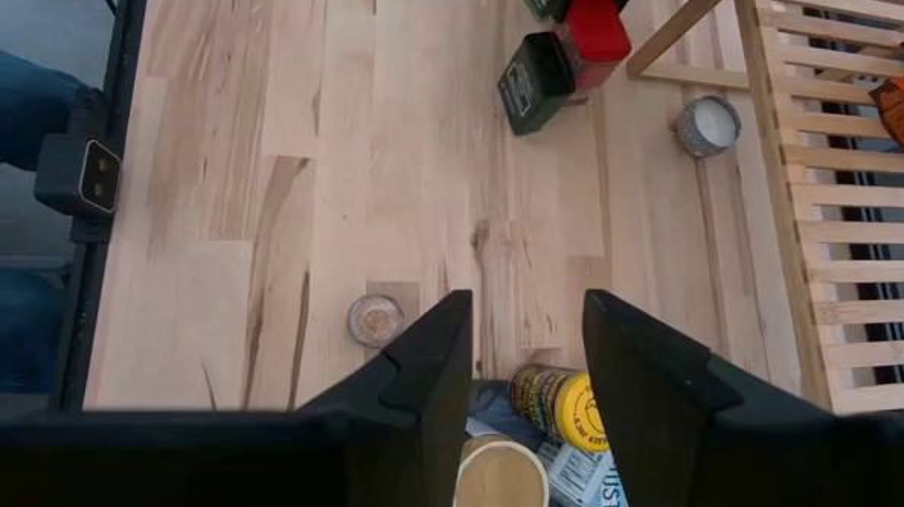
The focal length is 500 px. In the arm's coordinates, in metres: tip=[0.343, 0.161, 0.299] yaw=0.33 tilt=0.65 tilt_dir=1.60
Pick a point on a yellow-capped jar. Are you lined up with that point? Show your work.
Yellow-capped jar: at (552, 405)
Going straight down, the gripper lands at: (411, 350)
Offset right in the image ≈ 0.086 m
Offset up in the image ≈ -0.037 m
Image right, in the arm's axes = (cos(yaw), sin(yaw)) = (cos(0.33), sin(0.33)) = (0.946, 0.324)
Image up, in the arm's axes = (-sin(yaw), cos(yaw)) = (-0.324, 0.946)
Move = offset right × image right + offset up × image up = 0.086 × (0.946, 0.324) + (-0.037) × (-0.324, 0.946) = (0.093, -0.007) m
New position = tip + move = (0.343, 0.161) + (0.093, -0.007) = (0.436, 0.154) m
Length of the move = √(0.093² + (-0.007)²) = 0.093 m
Lined up (within 0.02 m)? 0.093 ≥ 0.02, so no
